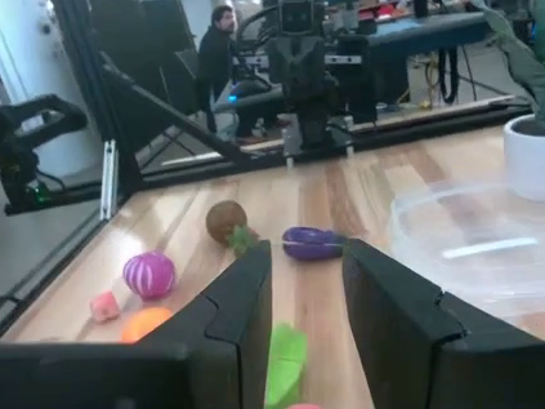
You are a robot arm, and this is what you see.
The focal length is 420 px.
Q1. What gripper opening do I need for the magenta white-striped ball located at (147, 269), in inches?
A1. Looks like 2 inches.

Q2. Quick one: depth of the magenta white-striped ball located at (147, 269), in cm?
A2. The camera is 43 centimetres from the magenta white-striped ball located at (147, 269).

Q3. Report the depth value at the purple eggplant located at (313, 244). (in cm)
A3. I'd estimate 44 centimetres.

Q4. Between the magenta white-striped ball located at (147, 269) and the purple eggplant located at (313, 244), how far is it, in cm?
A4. Looks like 17 centimetres.

